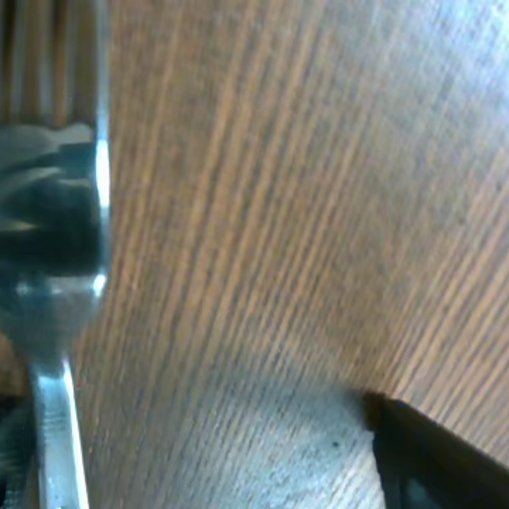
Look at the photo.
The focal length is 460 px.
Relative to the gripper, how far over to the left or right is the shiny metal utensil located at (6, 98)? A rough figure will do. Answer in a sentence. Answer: Centering the tool tip on the shiny metal utensil located at (6, 98) calls for a sideways translation of 1 in left.
